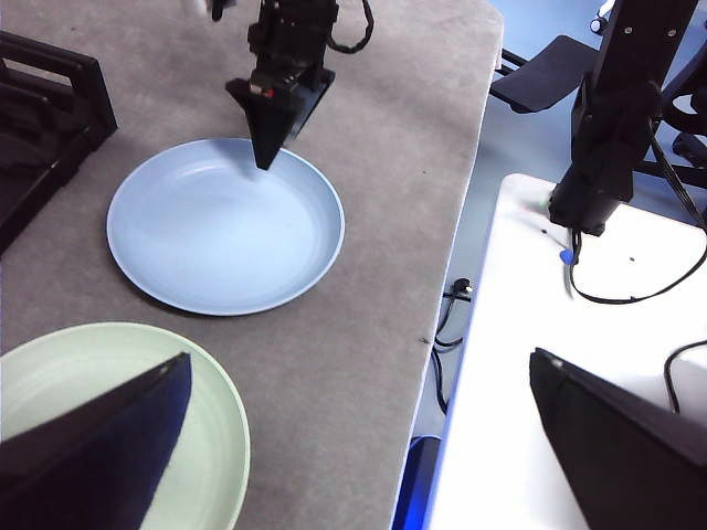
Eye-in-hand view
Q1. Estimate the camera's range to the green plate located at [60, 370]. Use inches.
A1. 14.0

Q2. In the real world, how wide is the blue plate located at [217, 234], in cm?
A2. 20.2

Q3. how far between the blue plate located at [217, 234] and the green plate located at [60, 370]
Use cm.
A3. 16.5

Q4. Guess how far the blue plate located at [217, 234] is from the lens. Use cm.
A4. 45.6

